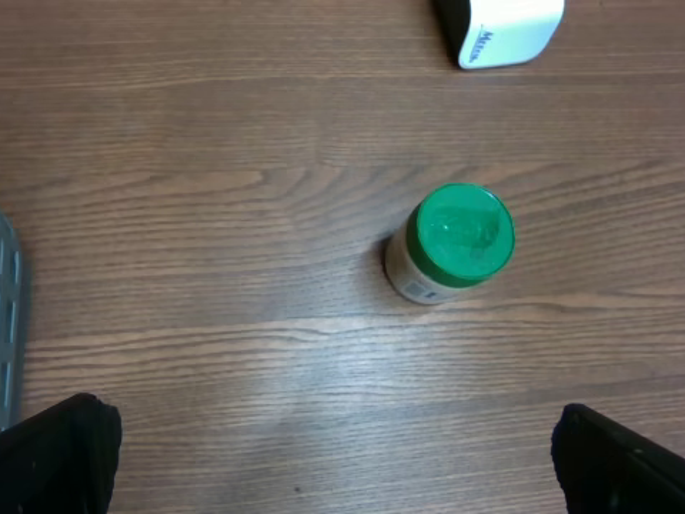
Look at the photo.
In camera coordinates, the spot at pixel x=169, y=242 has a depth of 34.7 cm.
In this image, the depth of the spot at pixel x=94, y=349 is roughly 31.8 cm.
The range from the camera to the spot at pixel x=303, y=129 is 39.1 cm.
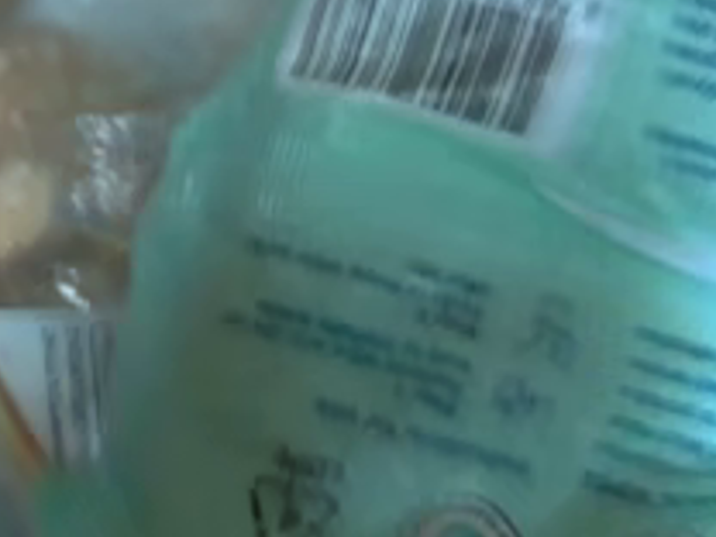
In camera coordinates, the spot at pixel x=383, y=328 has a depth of 11.1 cm.
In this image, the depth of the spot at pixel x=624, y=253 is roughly 11.3 cm.
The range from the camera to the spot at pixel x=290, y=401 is 11.0 cm.
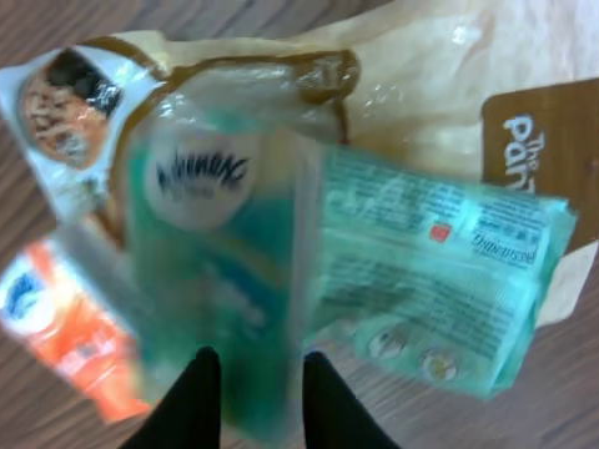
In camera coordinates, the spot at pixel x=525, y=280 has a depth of 12.6 cm.
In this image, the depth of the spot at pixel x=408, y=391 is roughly 21.3 cm.
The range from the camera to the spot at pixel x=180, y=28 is 15.9 cm.
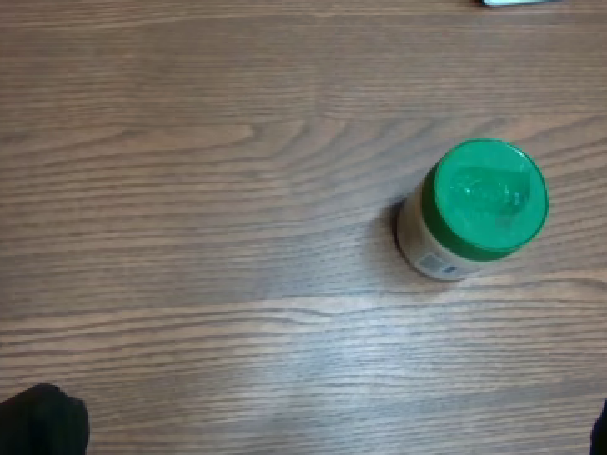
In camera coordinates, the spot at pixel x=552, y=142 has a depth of 39.2 cm.
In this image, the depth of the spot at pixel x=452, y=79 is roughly 40.1 cm.
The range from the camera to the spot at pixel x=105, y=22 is 39.3 cm.
